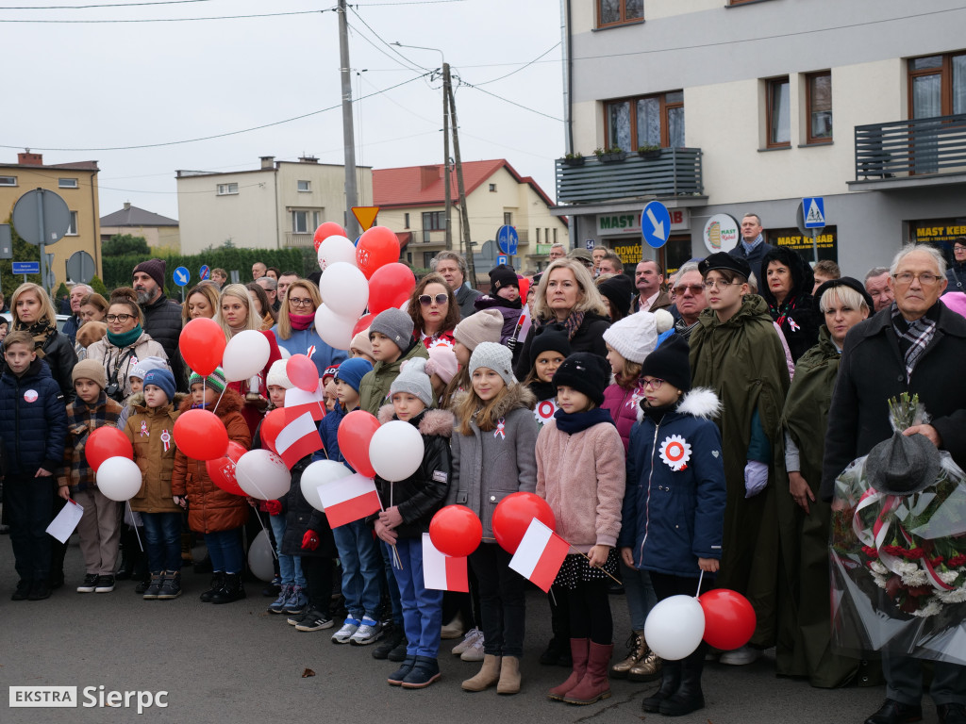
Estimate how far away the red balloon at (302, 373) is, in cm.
671.5
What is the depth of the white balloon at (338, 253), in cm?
800.0
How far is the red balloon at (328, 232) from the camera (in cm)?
862.5
